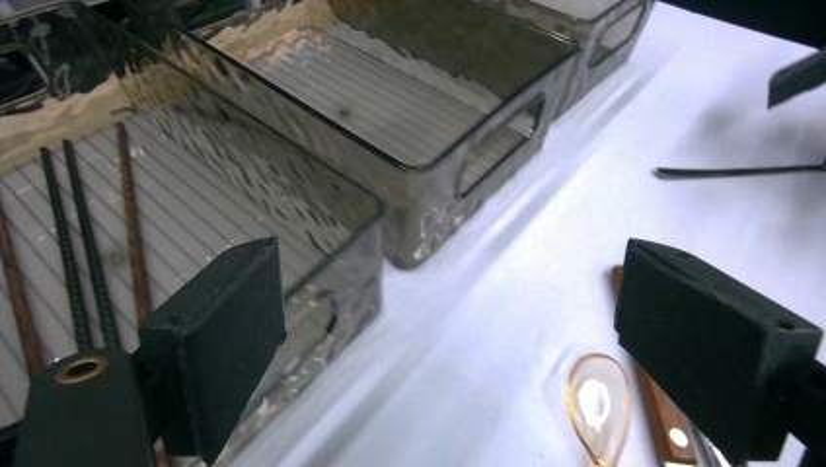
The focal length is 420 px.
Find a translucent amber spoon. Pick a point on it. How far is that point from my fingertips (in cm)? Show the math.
Where the fingertips would meet: pixel (449, 261), depth ≈ 11.4 cm
Translucent amber spoon: pixel (597, 394), depth ≈ 19.8 cm
Forward = object depth - fingertip depth = 19.8 - 11.4 = 8.4 cm
Right of the fingertips ≈ 7.7 cm
Down from the fingertips ≈ 6.8 cm
Distance = √(forward² + right² + down²) = √(8.4² + 7.7² + 6.8²) = 13.3 cm
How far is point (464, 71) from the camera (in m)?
0.32
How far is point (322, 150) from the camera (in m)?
0.20
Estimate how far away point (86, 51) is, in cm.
27.1
